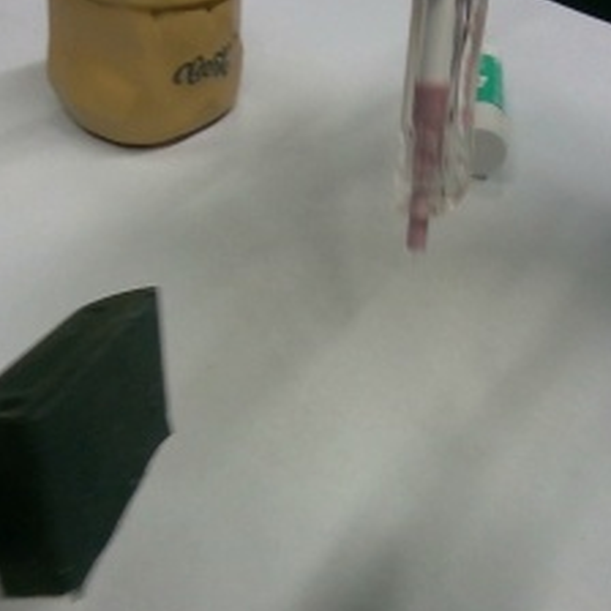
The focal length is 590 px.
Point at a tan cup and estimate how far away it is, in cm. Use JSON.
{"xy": [143, 25], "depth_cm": 22.0}
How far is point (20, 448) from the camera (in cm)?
6.2
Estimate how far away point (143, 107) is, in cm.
24.0
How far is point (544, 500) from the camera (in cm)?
17.4
